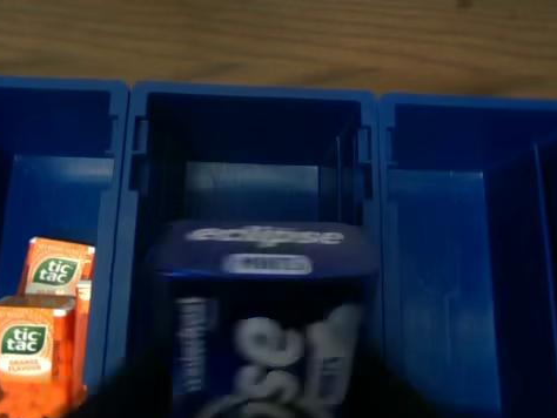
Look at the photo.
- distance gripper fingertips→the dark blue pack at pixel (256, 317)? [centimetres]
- 2.3 centimetres
